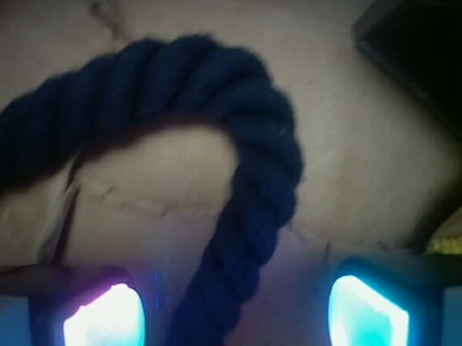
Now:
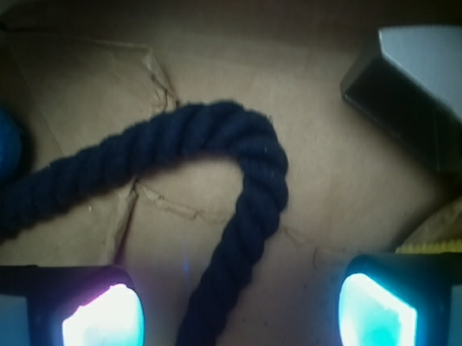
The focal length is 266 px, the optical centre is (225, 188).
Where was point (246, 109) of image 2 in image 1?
moved
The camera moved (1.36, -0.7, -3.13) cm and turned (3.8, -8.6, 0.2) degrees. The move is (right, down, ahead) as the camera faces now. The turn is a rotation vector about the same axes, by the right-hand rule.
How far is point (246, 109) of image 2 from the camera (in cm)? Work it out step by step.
Same point in image 1: it moved, so can't triangulate
Depth ≈ 10.8 cm
